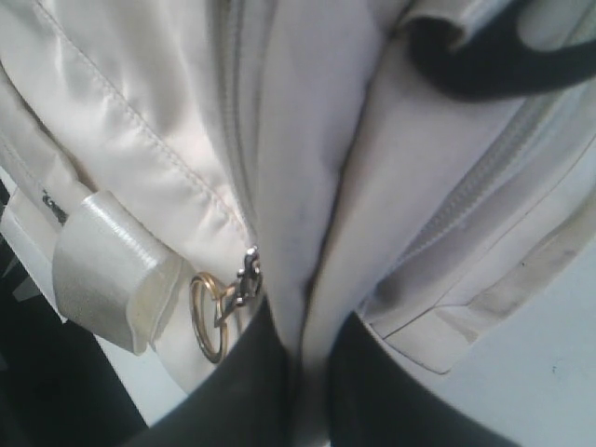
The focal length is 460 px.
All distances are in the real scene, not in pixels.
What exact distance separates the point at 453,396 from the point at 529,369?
42mm

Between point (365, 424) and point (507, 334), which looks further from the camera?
point (507, 334)

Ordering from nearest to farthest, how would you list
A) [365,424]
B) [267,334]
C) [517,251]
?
[365,424] < [267,334] < [517,251]

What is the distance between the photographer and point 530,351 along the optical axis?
244mm

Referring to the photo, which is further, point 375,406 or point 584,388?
point 584,388

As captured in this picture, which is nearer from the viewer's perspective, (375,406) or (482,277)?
(375,406)

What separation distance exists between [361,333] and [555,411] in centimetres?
20.6

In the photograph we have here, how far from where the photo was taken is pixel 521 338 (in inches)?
9.66

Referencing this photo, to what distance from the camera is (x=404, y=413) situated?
0.066 metres

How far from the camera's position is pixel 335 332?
9.0cm

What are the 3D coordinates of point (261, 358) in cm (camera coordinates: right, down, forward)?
(-0.7, 2.8, 8.4)

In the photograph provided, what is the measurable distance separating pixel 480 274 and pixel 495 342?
0.151 ft

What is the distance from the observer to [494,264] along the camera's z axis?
0.230m

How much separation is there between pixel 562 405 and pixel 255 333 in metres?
0.218

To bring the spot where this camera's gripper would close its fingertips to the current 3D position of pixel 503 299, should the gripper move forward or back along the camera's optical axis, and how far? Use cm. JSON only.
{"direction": "forward", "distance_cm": 11.1}

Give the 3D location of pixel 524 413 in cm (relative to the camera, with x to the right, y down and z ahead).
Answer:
(11.8, 11.0, 24.0)

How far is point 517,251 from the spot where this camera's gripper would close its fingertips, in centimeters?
15.3

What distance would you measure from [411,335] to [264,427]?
0.186m

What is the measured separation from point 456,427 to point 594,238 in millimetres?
204

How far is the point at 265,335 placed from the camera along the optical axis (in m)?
0.092

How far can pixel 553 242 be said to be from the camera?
22.5 centimetres

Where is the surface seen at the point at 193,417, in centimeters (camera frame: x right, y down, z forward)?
(-1.5, 3.1, 6.6)

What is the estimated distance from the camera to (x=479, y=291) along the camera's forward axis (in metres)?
0.233

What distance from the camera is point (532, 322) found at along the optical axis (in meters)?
0.245

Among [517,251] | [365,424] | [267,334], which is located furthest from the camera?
[517,251]

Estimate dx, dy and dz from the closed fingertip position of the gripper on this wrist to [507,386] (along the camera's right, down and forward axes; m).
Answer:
(0.109, 0.063, 0.124)
